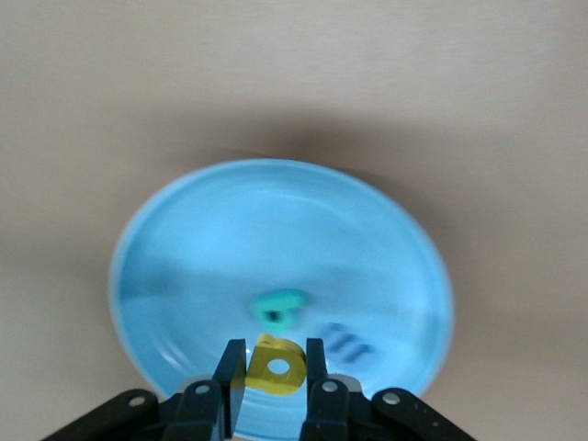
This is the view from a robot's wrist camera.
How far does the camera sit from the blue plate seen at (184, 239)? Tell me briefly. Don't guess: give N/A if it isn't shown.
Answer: Depth: 8.6 inches.
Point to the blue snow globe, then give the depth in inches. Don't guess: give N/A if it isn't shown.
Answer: N/A
